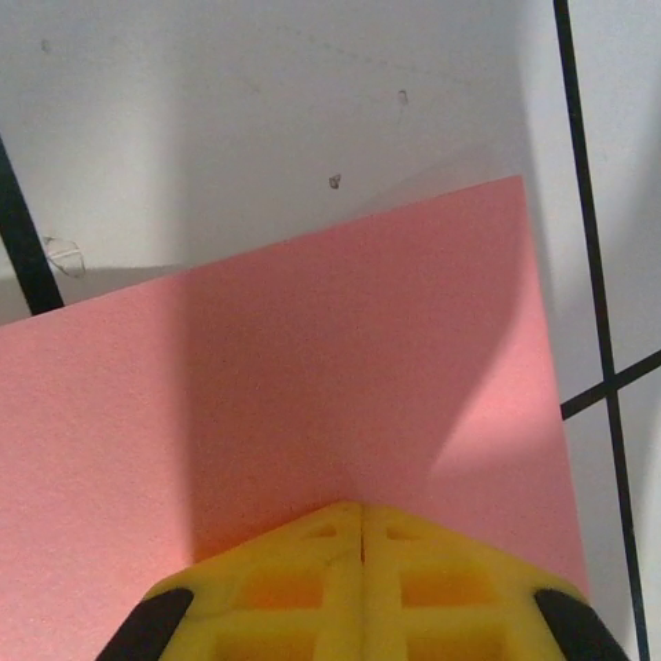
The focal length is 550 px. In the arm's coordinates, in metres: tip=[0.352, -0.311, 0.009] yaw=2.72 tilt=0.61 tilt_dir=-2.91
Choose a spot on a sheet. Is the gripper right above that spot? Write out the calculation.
Sheet: pixel (322, 400)
Going straight down, the gripper lands at: (353, 530)
Error right in the picture ~ -0.007 m
Error up in the picture ~ 0.024 m
Picture right, in the arm's axes = (cos(yaw), sin(yaw)) = (cos(2.72), sin(2.72)) = (-0.912, 0.409)
Picture up, in the arm's axes = (-sin(yaw), cos(yaw)) = (-0.409, -0.912)
Move = error right * picture right + error up * picture up = -0.007 * (-0.912, 0.409) + 0.024 * (-0.409, -0.912) = (-0.003, -0.025) m
Target = tip + move = (0.352, -0.311) + (-0.003, -0.025) = (0.349, -0.336) m
Distance to move = sqrt((-0.003)**2 + (-0.025)**2) = 0.025 m
Lined up (within 0.02 m)? 0.025 >= 0.02, so no
